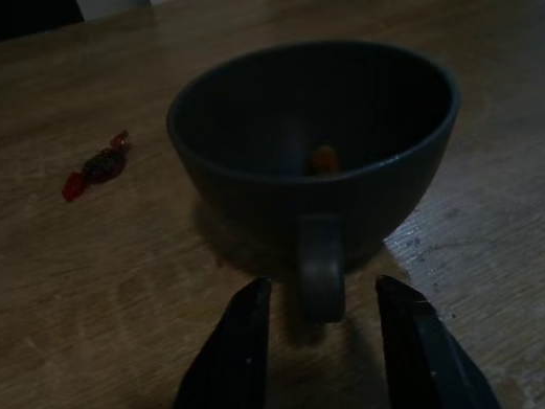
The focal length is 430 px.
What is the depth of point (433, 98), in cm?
14.4
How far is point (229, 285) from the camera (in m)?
0.176
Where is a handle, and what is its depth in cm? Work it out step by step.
Position in the image: (319, 274)
Edge pixels: (321, 214), (321, 322)
Size in the image = 322 - 214 = 108 px
Physical size ≈ 2.9 cm
Depth = focal length · physical size / size in the image = 430 · 2.9 / 108 = 11.5 cm
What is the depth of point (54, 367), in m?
0.152
